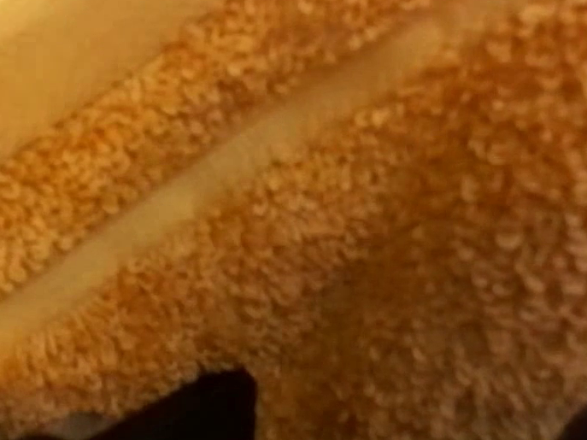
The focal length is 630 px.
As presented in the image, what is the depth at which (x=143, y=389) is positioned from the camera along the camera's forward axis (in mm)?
117

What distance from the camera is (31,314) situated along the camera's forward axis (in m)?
0.117

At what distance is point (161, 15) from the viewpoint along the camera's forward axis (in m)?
0.105

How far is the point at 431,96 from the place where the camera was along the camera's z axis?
0.109 m

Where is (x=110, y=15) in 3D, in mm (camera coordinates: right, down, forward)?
(-30, -34, 105)

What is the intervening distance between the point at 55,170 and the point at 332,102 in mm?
50

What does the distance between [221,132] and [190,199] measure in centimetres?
1.3

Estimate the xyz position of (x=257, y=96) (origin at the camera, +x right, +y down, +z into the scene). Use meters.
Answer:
(-0.006, -0.021, 0.107)

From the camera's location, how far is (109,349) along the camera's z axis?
0.116m

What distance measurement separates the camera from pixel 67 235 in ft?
0.363

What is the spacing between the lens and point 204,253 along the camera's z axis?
0.114 m

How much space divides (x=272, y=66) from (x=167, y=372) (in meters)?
0.060

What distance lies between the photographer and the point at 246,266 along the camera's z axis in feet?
0.372

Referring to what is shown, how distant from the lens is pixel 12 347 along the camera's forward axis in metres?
0.118

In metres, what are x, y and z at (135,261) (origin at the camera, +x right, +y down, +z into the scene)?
(-0.029, 0.008, 0.115)

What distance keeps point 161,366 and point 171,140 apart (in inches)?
1.69
